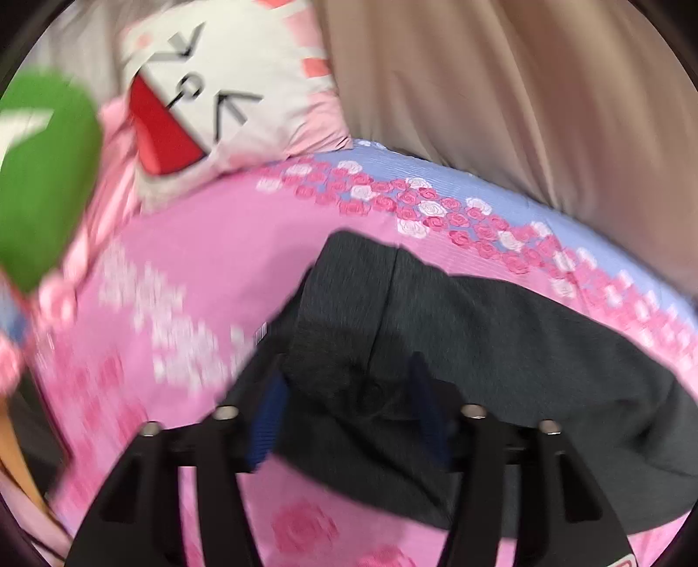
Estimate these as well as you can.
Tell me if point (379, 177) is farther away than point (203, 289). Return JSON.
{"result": true}
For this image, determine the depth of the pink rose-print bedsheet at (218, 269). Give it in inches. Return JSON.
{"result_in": 9.9}
